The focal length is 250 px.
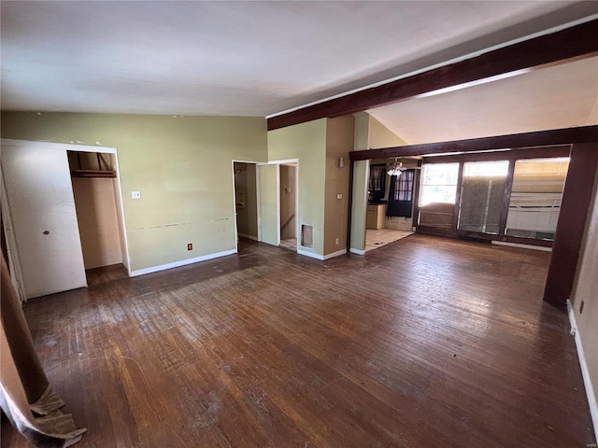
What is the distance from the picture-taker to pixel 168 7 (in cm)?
147

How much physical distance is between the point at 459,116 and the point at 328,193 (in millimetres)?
2709

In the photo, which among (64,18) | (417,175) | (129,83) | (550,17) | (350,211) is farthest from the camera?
(417,175)

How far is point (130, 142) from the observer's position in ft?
13.0

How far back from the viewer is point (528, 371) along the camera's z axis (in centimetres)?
216

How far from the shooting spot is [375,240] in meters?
6.88

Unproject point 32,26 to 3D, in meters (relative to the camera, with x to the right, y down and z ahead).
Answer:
(-1.58, -1.17, 1.47)

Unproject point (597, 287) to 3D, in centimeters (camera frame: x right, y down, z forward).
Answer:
(260, 55, 217)

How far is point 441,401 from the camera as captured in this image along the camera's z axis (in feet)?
6.11

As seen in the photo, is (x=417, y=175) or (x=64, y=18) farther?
(x=417, y=175)

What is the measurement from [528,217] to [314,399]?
7100 mm

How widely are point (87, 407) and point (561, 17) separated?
15.8ft

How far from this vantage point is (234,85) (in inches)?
120

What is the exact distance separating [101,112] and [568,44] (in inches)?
215

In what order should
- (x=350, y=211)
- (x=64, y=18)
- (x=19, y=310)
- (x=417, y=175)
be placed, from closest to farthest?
(x=64, y=18) → (x=19, y=310) → (x=350, y=211) → (x=417, y=175)

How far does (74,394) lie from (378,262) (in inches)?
180

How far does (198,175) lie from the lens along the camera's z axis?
15.7 ft

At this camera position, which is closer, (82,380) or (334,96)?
(82,380)

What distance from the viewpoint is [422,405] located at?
1833 millimetres

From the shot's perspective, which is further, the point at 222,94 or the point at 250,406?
the point at 222,94

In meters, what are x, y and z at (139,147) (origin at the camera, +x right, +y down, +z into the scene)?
(-2.61, -1.25, 4.07)

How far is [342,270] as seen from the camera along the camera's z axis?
4.57 meters

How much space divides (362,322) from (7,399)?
9.26 ft
